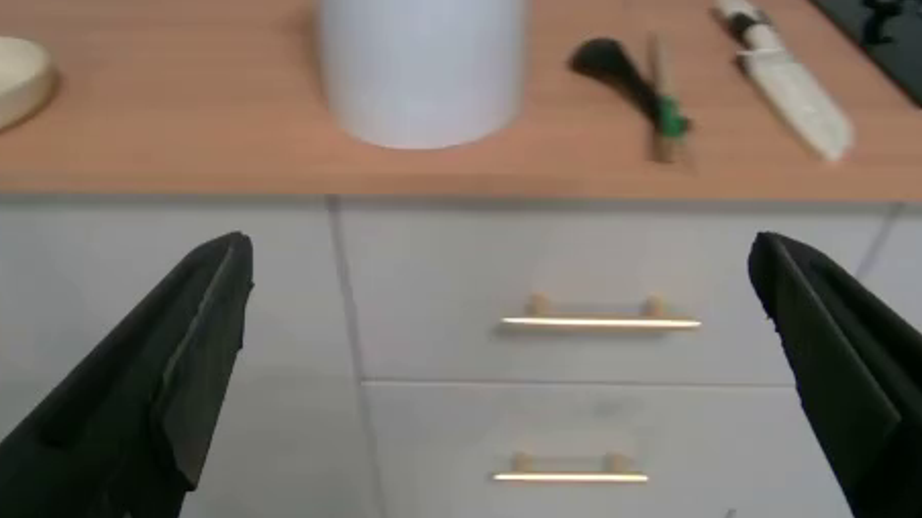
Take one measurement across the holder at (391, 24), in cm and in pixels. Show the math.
True size: about 12.1 cm
Edges: (319, 24), (525, 24)
Size in the image = 525 - 319 = 206 px
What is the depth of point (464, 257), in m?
0.456
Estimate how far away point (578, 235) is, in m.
0.442
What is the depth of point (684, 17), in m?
0.574
